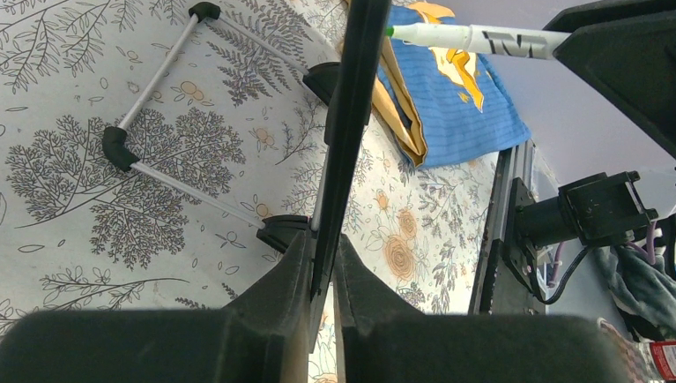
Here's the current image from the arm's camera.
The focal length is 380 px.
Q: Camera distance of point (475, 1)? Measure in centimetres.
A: 69.4cm
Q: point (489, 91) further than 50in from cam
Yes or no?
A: No
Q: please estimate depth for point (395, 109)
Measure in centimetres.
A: 40.1cm
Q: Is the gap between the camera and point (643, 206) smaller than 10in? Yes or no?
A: No
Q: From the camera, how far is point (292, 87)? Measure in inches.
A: 12.9in
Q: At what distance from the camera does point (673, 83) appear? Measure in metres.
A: 0.143m
